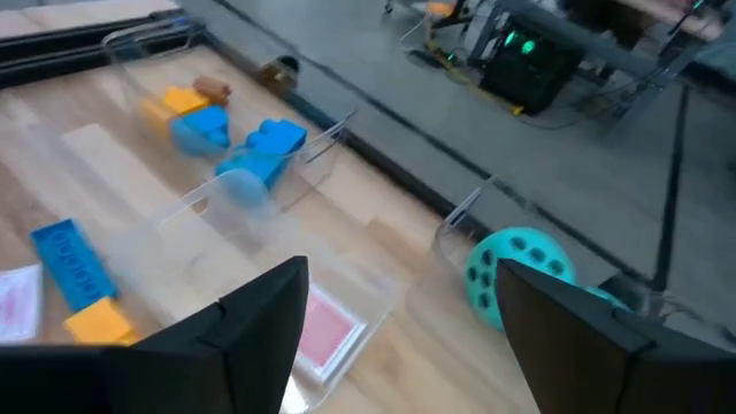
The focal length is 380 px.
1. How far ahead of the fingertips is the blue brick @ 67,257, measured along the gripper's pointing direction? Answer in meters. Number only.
0.195
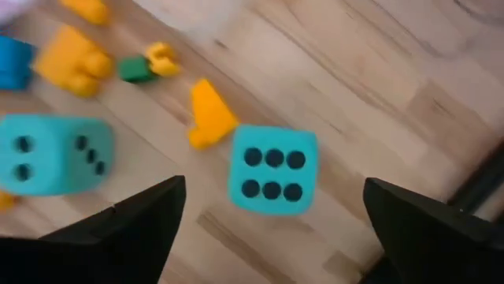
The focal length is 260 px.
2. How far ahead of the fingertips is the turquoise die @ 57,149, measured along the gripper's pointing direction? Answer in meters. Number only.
0.130
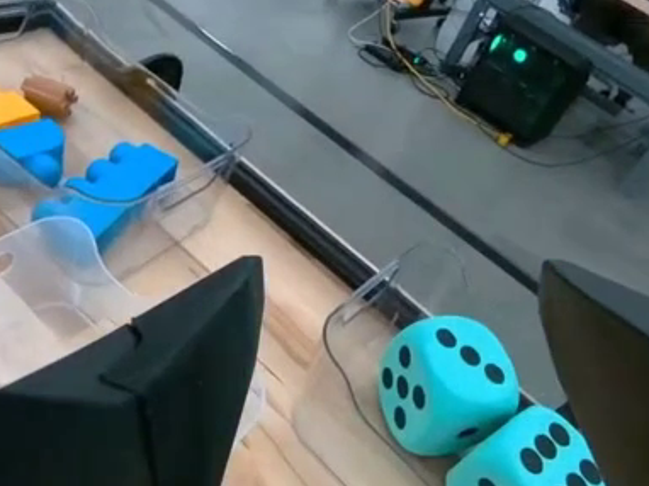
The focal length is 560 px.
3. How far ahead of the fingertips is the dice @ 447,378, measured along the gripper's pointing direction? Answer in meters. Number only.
0.222
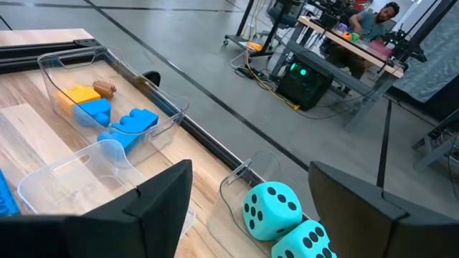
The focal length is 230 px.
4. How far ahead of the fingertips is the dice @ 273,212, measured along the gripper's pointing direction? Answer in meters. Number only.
0.218
